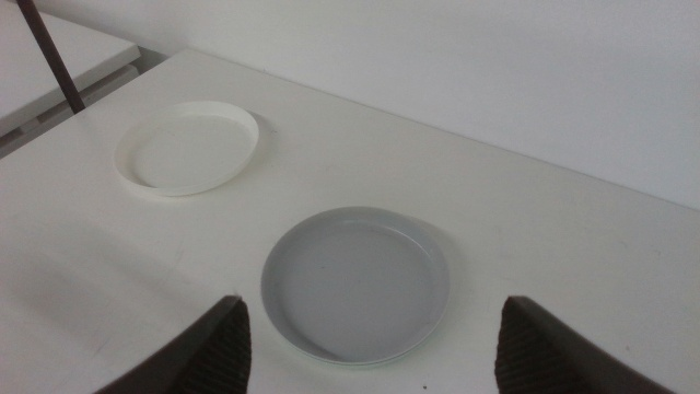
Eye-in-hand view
Of the spot at pixel (72, 280) and the spot at pixel (350, 102), the one in front from the camera's view is the spot at pixel (72, 280).
In the depth comparison of the spot at pixel (35, 286) and the spot at pixel (579, 360), the closer one is the spot at pixel (579, 360).
In terms of distance to the camera, between the spot at pixel (453, 49) and the spot at pixel (356, 294) the larger belongs to the spot at pixel (453, 49).
The estimated depth of the spot at pixel (211, 212) from the camera is 23.5 inches.
Measured in 3D, the distance from the spot at pixel (356, 294) to the spot at pixel (211, 212) is 8.4 inches.
